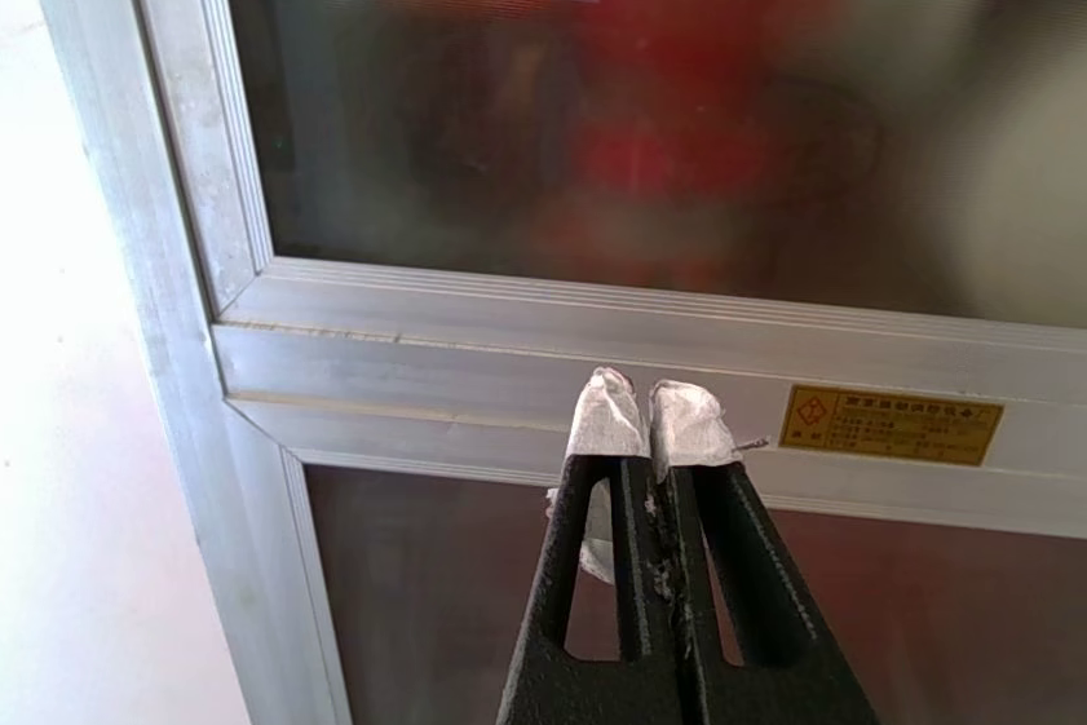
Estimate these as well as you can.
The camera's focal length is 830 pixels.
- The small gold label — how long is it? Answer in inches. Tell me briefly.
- That's around 3.5 in.
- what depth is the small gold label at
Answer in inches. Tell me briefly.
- 14.1 in or so.
